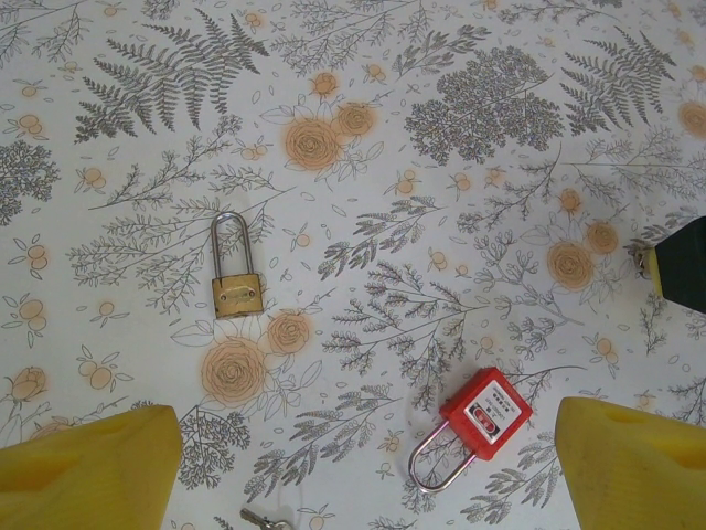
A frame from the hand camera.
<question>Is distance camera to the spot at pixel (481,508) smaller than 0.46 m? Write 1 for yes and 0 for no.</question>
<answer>1</answer>
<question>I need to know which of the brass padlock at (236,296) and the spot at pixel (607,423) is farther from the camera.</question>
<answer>The brass padlock at (236,296).</answer>
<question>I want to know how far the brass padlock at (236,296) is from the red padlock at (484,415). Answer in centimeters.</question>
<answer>~17.4 cm.</answer>
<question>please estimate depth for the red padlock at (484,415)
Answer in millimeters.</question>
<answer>~270 mm.</answer>
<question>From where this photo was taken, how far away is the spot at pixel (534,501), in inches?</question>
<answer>~11.0 in.</answer>
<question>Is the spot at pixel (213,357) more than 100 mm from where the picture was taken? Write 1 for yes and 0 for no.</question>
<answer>1</answer>
